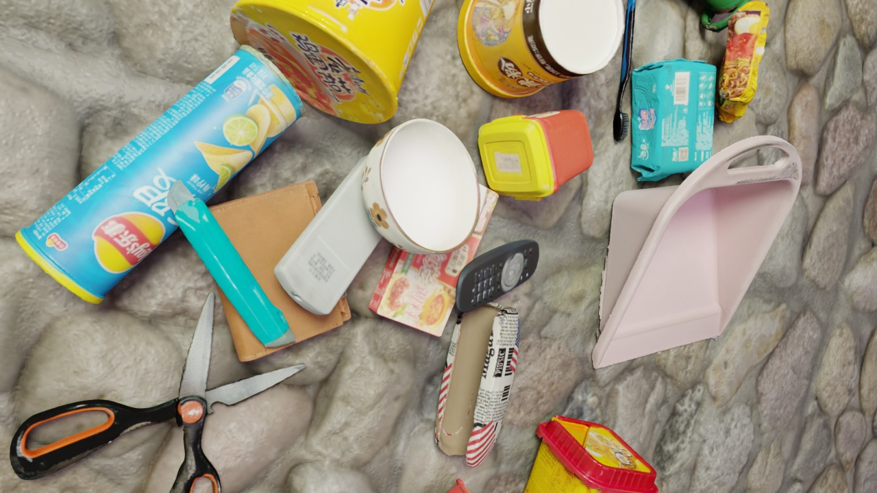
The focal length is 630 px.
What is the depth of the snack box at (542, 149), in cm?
60.6
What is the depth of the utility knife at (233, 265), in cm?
47.9
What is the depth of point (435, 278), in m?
0.592
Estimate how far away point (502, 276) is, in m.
0.612
